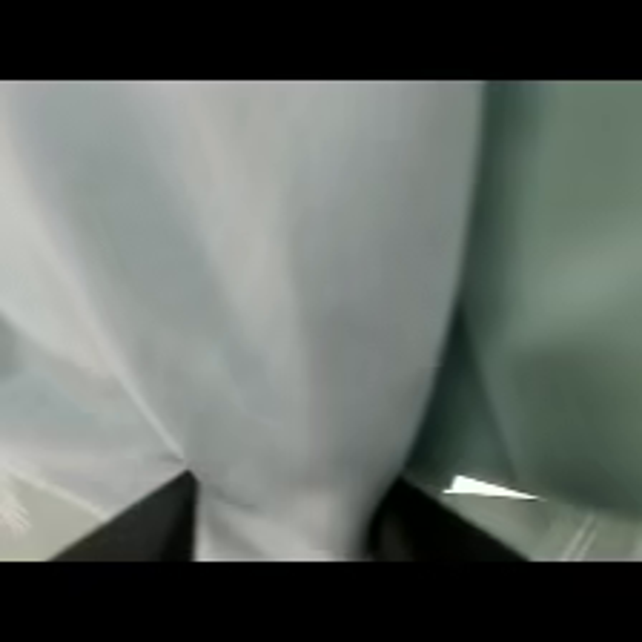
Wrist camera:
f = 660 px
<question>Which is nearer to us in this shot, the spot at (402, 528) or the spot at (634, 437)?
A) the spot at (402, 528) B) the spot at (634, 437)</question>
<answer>B</answer>
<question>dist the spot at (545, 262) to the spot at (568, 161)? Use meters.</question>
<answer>0.018 metres</answer>
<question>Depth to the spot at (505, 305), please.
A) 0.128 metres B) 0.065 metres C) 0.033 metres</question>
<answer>A</answer>
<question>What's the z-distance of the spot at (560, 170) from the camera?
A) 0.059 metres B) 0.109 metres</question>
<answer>B</answer>
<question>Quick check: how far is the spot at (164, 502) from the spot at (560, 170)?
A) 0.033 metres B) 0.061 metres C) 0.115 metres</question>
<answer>C</answer>
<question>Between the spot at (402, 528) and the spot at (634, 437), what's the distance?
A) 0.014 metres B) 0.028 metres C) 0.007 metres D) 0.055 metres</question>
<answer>D</answer>
